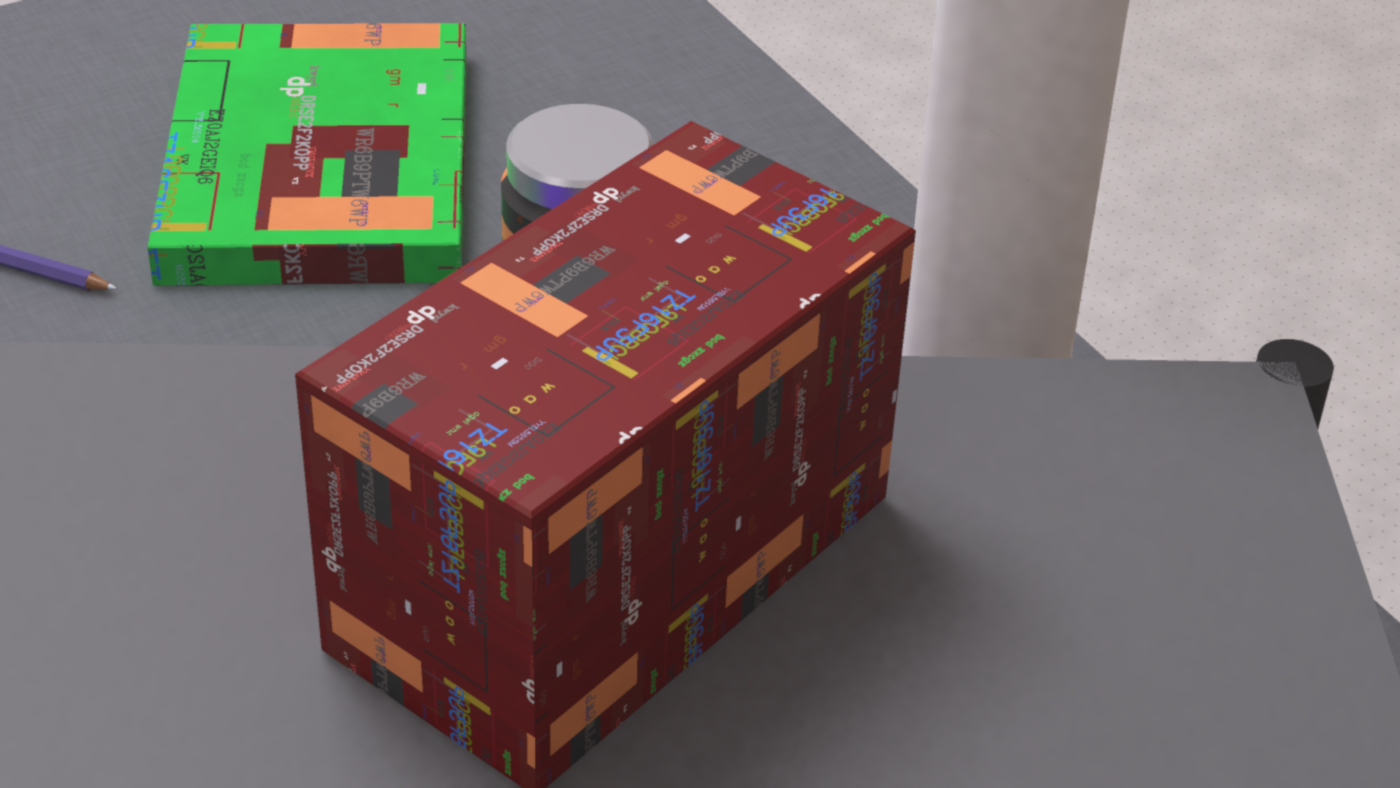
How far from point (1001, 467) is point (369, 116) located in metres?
0.624

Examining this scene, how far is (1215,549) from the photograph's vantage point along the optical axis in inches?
21.52

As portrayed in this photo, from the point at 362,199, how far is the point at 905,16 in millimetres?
1570

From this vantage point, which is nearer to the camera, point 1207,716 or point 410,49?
point 1207,716

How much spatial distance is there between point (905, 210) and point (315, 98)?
0.285 metres

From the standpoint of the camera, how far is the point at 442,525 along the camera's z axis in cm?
45.4

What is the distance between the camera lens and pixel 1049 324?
69.0 centimetres

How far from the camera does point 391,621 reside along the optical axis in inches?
19.11

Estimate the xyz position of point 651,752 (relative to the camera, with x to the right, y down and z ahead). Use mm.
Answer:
(-10, 74, 493)

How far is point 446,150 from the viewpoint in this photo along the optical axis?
110.8 cm

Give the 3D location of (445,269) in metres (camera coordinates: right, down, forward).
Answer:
(-0.113, -0.055, 1.061)

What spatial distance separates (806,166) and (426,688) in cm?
68.7

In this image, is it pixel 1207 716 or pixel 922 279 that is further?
pixel 922 279

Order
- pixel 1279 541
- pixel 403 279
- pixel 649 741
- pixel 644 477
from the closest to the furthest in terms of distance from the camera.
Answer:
pixel 644 477 → pixel 649 741 → pixel 1279 541 → pixel 403 279

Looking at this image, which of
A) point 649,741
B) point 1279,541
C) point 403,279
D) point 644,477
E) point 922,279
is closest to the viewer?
point 644,477

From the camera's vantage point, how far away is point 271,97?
3.730 ft

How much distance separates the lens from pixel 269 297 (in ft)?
3.458

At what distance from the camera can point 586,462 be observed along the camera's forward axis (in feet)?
1.458

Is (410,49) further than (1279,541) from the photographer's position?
Yes

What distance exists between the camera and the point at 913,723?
1.648 feet

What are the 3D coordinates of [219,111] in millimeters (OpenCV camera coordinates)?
(-227, -133, 1126)

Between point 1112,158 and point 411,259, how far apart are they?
1.430m

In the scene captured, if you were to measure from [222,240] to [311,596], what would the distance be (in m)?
0.549
